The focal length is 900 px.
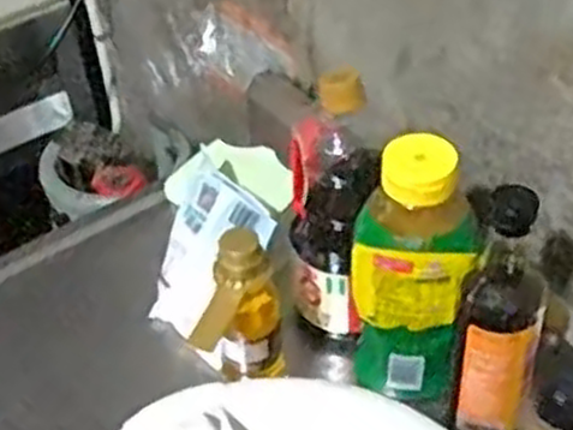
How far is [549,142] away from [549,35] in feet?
0.296

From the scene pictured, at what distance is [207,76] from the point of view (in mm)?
1223

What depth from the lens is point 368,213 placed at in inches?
26.94

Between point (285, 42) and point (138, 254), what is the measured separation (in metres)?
0.285

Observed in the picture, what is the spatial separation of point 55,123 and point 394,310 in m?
1.011

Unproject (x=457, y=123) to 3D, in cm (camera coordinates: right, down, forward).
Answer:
(15.0, -8.1, 78.4)

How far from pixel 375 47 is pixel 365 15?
3.1 centimetres

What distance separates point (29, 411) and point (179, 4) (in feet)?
1.769

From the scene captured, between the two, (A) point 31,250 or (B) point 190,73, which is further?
(B) point 190,73

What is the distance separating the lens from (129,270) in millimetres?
1010

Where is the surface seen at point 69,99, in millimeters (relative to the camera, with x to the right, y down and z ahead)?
(-368, -197, 1546)

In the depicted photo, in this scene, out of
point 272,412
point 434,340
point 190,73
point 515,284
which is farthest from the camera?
point 190,73

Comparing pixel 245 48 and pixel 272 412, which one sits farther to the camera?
pixel 245 48

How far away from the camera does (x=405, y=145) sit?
646 mm

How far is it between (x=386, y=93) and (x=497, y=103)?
0.142 m

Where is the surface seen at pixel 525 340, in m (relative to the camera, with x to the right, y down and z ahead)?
(0.169, 0.089, 0.633)

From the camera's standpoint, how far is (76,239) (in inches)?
38.56

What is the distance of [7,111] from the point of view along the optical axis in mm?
1516

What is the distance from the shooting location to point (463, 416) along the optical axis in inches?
28.02

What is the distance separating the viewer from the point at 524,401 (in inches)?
27.72

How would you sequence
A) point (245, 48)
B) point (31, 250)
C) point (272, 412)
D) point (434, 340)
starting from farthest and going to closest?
point (245, 48)
point (31, 250)
point (434, 340)
point (272, 412)

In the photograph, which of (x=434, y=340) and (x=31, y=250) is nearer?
(x=434, y=340)

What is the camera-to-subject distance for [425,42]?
77.3 centimetres
